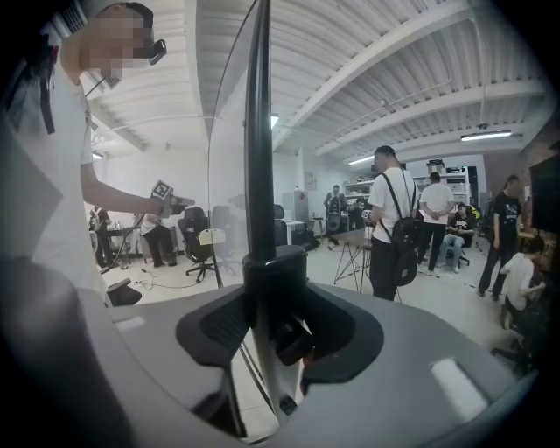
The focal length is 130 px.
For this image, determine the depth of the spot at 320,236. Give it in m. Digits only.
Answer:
3.83
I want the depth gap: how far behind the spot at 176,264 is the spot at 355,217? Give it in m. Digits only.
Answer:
0.69
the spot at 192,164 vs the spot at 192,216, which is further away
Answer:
spot at 192,164
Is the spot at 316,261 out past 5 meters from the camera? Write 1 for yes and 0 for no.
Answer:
0
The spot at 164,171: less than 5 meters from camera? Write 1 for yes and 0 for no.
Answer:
1
